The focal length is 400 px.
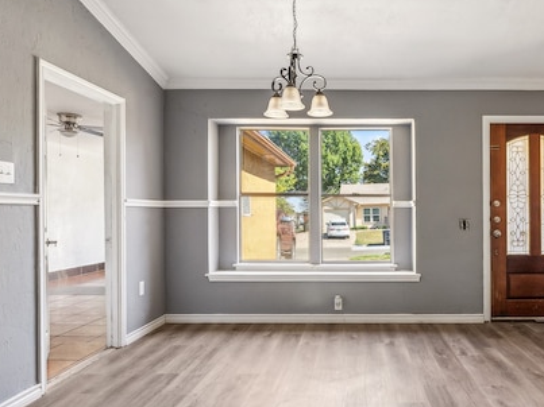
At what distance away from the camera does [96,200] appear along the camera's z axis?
8418mm

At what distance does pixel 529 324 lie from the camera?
3.65 metres

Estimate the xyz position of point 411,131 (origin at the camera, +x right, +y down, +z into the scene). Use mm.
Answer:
(1468, -756, 4131)

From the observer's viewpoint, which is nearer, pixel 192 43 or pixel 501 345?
pixel 501 345

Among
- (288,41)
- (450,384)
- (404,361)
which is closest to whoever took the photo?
(450,384)

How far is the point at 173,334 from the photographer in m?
3.84

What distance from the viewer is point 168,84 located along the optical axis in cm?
435

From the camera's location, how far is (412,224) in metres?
4.03

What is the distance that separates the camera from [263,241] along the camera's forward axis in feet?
14.7

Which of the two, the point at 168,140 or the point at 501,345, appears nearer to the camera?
the point at 501,345

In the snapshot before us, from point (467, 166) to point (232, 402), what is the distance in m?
3.09

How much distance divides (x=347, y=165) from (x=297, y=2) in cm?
184

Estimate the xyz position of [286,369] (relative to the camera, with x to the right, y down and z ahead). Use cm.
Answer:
(11, 118, 282)

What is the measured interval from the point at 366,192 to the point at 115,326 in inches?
106

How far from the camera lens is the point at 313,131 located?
437cm

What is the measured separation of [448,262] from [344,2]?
2.56 meters

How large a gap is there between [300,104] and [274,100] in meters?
0.17

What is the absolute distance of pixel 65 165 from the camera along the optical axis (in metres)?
7.87

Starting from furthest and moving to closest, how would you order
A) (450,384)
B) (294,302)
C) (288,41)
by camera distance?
(294,302)
(288,41)
(450,384)

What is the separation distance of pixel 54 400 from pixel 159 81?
294 cm

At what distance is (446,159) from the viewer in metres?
3.92

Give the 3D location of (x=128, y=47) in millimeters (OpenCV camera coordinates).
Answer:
(-1175, -1304, 3678)
